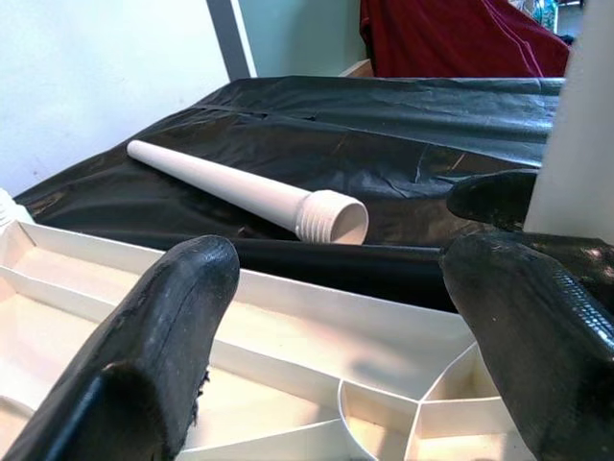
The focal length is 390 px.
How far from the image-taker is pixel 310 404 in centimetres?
16.4

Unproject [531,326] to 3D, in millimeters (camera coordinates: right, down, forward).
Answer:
(39, 17, 67)

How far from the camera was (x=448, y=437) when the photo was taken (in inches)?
5.46

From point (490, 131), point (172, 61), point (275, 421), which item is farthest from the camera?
point (172, 61)

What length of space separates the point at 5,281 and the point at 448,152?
1.256ft

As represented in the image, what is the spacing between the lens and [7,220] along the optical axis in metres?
0.280

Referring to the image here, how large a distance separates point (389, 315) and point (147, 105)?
0.785 metres

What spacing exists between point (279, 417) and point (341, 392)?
3.2 centimetres

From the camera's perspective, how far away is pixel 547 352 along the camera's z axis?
6.4 centimetres

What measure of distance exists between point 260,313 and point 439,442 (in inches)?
4.26

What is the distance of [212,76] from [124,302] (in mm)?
958

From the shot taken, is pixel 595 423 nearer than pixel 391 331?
Yes

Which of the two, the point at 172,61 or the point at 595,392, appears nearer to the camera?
the point at 595,392

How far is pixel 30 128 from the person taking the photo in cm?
63.8

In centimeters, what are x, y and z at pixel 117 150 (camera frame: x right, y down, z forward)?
(-24.2, -10.1, 48.9)

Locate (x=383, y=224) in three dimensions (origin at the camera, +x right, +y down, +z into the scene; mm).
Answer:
(58, -4, 301)

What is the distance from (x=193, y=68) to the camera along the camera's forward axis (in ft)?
2.885

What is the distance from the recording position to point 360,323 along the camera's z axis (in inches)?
7.58

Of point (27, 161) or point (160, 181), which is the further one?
point (27, 161)

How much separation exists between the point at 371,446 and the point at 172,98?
861mm

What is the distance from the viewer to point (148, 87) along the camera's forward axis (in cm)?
79.8

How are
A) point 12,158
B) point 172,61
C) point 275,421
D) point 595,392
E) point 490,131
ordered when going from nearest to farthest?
point 595,392 < point 275,421 < point 490,131 < point 12,158 < point 172,61

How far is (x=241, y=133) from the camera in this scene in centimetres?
52.1
